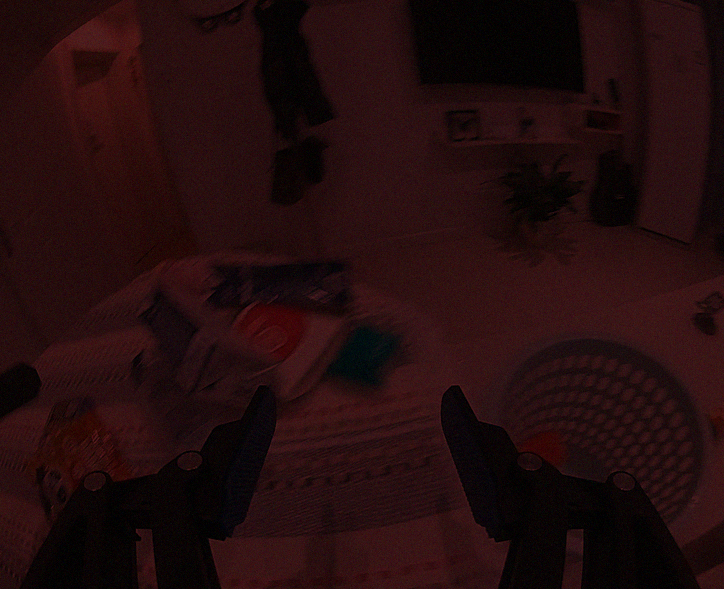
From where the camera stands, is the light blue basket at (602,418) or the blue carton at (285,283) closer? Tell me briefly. The blue carton, I think.
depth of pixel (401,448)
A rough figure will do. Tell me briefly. Estimated at 21 centimeters.
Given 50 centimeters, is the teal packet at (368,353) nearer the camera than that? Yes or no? yes
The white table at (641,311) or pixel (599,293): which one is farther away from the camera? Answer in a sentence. Pixel (599,293) sits farther back.
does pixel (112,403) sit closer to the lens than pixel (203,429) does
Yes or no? no
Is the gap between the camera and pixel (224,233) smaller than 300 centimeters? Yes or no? yes
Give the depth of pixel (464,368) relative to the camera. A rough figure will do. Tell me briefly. Depth: 66 centimeters.
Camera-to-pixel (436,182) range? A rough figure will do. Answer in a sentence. It's roughly 180 centimeters from the lens.
